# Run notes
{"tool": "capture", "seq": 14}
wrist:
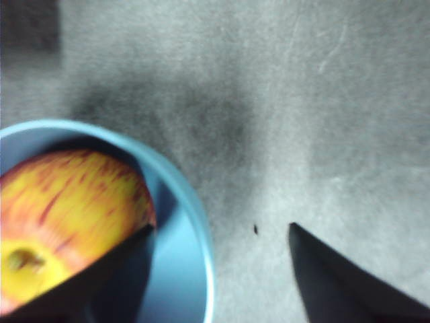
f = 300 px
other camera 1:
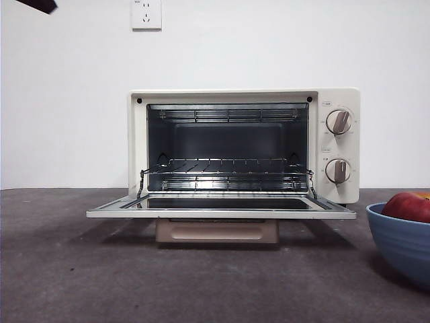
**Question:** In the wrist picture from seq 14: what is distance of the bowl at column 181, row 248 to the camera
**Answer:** About 15.3 cm.

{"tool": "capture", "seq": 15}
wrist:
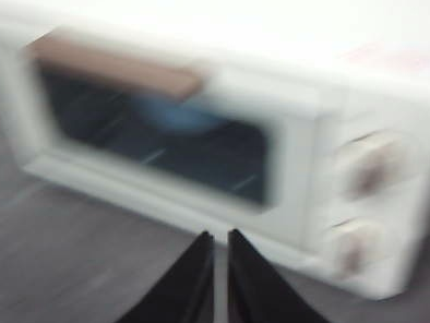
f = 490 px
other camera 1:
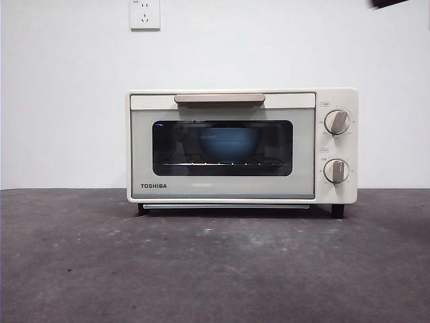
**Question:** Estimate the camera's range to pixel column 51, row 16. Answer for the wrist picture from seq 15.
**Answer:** Maybe 34.1 cm.

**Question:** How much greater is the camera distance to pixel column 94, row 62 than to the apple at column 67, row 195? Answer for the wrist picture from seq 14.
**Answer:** It's 5.6 cm farther away.

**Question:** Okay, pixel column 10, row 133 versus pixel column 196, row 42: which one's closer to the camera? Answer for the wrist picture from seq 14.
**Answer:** Pixel column 10, row 133 sits closer.

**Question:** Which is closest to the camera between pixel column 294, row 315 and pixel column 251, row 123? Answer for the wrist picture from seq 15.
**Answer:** It looks like pixel column 294, row 315 is nearer.

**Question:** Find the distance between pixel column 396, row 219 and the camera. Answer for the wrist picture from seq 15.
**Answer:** Around 31.1 cm.

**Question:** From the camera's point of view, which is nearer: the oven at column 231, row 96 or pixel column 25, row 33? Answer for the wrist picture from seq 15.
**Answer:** I'd say the oven at column 231, row 96.

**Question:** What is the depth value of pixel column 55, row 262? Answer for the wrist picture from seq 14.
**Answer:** Estimated at 10.8 cm.

